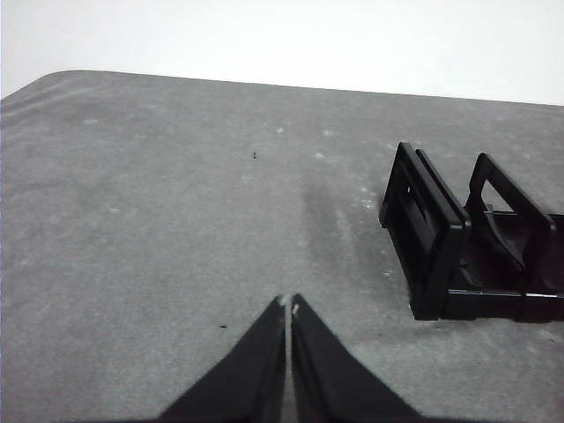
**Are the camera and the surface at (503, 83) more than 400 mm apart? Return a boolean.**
True

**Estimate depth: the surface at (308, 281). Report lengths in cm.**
I'd say 29.6 cm.

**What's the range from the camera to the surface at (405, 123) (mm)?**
585 mm.

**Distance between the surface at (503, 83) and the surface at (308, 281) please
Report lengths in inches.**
Around 23.7 in, point to point.

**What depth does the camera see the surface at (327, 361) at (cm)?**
Depth: 8.3 cm.

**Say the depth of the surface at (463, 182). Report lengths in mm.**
It's about 448 mm away.

